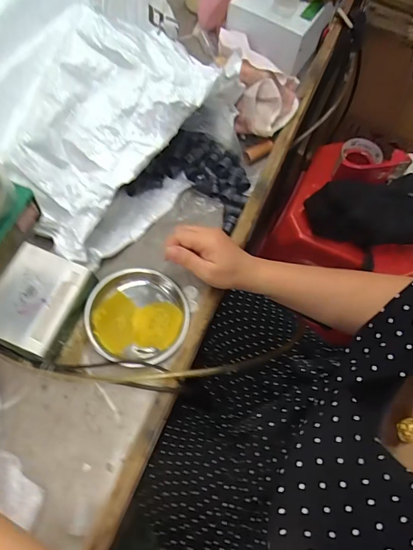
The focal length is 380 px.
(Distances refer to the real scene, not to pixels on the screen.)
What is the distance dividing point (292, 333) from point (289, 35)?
453 millimetres

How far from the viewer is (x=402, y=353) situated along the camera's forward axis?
25.6cm

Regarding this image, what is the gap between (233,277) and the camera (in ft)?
1.503

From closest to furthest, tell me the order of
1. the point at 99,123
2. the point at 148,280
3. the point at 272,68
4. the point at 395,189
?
the point at 99,123, the point at 148,280, the point at 272,68, the point at 395,189

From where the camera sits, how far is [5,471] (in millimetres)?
394

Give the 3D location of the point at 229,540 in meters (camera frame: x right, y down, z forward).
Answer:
(0.027, 0.321, 0.423)

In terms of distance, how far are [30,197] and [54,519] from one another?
347 mm

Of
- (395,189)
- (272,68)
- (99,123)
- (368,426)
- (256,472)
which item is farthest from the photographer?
(395,189)

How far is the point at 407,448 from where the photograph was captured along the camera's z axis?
0.242 m

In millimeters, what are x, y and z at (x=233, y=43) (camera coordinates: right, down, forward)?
(38, -346, 614)

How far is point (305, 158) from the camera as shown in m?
1.020

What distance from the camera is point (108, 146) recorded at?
462mm

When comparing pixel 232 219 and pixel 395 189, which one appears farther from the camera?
pixel 395 189

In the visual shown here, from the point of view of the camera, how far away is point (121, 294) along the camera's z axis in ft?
1.650

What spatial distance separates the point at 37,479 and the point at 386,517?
377 mm

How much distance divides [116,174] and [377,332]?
334mm

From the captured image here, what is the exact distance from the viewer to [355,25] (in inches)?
27.65

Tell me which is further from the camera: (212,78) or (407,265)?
(407,265)

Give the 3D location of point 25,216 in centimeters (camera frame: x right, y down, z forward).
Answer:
(-15.6, -4.7, 32.2)

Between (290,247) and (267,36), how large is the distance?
0.377m

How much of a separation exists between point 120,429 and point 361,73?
0.765 m

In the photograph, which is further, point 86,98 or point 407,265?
point 407,265

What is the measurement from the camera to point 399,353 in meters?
0.257
